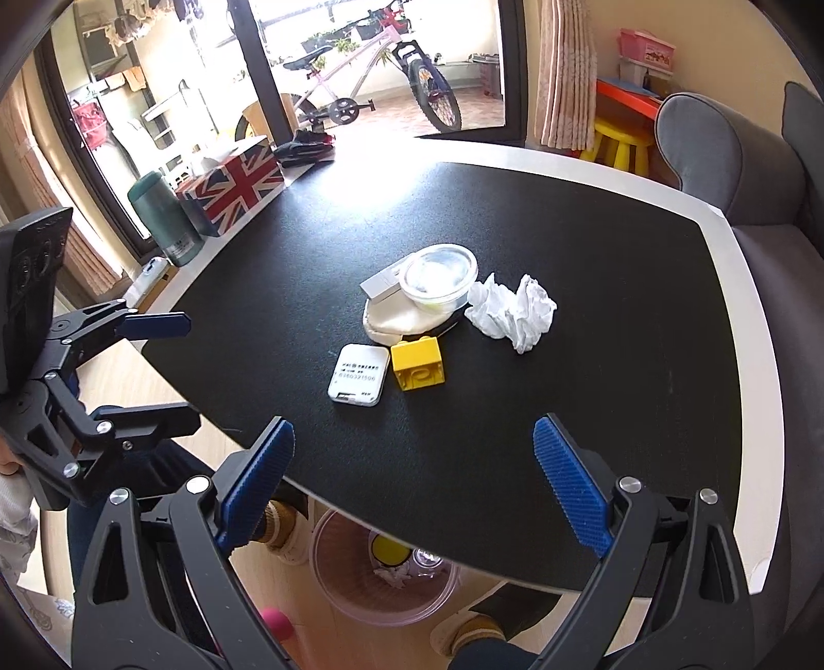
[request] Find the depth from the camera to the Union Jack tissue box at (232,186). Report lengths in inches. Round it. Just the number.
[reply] 16
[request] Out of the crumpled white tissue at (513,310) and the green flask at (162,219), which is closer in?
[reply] crumpled white tissue
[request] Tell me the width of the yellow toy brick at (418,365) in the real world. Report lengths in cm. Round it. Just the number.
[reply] 3
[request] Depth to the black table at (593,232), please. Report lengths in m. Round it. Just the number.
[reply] 0.29
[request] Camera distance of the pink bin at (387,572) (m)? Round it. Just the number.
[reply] 0.47
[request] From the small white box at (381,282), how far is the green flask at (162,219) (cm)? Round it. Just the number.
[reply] 37
